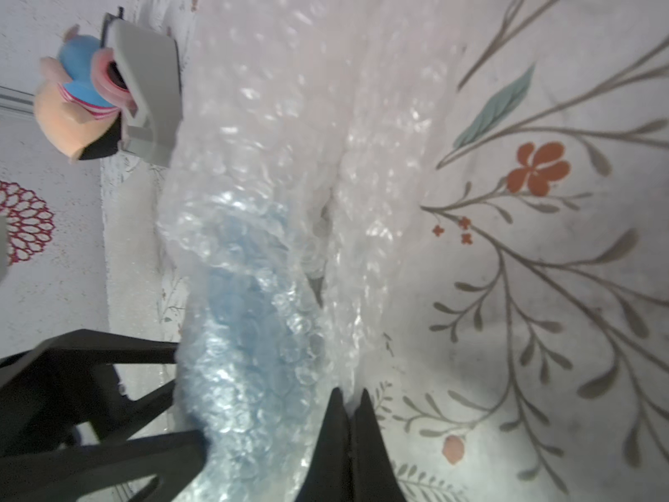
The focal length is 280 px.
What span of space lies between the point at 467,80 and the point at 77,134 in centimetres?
54.1

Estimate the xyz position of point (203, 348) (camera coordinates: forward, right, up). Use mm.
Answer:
(114, -51, -36)

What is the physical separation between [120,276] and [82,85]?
29.2cm

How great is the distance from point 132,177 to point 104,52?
0.680 ft

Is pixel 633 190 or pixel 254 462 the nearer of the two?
pixel 633 190

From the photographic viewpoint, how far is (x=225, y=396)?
0.115 m

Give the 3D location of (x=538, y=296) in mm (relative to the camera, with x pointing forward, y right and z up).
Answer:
(81, 62, -13)

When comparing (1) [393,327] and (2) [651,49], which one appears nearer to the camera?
(2) [651,49]

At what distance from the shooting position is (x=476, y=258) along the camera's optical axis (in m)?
0.094

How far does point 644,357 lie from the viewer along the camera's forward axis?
0.066 m

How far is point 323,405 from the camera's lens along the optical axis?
12.1 centimetres

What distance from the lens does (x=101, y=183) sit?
25.72 inches

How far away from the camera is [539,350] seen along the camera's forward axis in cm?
8.2

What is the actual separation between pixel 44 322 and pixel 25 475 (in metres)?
0.745

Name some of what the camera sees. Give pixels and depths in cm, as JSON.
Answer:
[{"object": "vase", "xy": [247, 313], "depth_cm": 11.1}]

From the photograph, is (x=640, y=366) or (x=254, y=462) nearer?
(x=640, y=366)

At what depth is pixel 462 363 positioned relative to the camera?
9.8 centimetres

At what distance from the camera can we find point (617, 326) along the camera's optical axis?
69 millimetres
